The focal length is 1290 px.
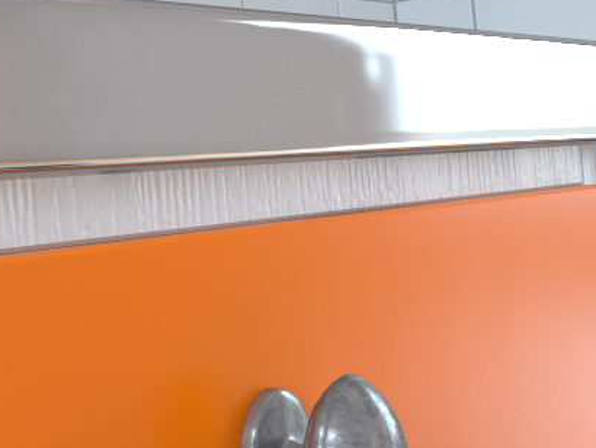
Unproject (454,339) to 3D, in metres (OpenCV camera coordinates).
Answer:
(0.04, 0.03, 0.34)

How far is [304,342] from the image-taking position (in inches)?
11.3

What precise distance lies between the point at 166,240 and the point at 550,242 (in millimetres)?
172

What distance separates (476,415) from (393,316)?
0.05m

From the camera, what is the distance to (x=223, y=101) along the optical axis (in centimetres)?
27

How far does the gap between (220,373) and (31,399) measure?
51 mm

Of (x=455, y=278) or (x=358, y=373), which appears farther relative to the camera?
(x=455, y=278)

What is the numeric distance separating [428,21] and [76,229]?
54.7 inches

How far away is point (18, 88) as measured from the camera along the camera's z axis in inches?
8.7

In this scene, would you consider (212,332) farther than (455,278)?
No

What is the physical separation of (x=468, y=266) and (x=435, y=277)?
0.06 feet

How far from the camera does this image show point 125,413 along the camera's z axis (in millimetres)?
239

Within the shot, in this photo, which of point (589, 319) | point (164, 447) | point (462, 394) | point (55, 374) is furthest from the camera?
point (589, 319)

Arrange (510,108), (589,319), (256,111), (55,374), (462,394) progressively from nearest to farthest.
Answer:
1. (55,374)
2. (256,111)
3. (462,394)
4. (510,108)
5. (589,319)

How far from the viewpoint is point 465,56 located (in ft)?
1.16

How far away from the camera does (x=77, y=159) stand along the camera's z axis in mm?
232

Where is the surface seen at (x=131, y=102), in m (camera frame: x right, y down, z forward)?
(-0.03, -0.02, 0.24)

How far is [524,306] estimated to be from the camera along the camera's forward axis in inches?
14.7

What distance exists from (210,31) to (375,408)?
0.27 ft

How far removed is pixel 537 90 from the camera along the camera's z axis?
389 mm

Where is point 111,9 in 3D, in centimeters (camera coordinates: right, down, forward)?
(-4, -4, 24)

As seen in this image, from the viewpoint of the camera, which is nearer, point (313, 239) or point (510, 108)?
point (313, 239)

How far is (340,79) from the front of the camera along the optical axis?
30cm
